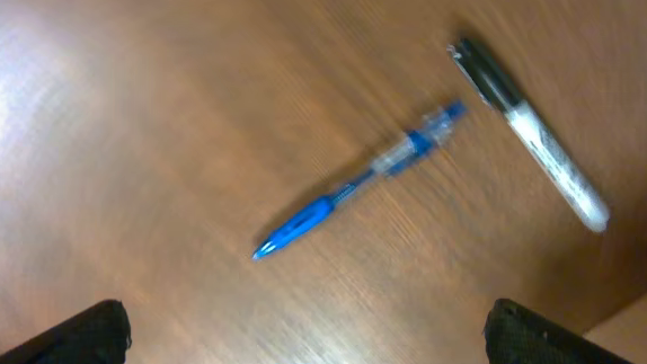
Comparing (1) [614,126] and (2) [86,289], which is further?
(2) [86,289]

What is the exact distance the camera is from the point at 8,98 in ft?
0.68

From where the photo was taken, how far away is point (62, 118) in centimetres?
20.8

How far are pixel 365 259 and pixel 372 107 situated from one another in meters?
0.09

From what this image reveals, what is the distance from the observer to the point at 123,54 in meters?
0.20

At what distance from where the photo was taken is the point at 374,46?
0.652 ft

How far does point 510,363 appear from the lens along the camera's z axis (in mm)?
85

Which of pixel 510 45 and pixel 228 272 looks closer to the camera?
pixel 510 45

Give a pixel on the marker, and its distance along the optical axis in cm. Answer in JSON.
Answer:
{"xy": [531, 136], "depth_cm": 19.9}

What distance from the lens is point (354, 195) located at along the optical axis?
216 millimetres

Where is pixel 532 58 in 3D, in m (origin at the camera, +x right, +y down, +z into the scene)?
(0.112, -0.067, 0.199)

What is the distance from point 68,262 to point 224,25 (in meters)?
0.18

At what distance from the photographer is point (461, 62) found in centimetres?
19.5

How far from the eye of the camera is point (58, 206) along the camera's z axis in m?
0.22

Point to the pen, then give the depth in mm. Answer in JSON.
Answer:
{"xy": [355, 187], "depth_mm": 214}

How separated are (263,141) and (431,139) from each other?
0.10m

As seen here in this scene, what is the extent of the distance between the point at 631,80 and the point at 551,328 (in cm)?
19.3

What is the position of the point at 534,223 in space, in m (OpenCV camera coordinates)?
(0.125, 0.025, 0.218)
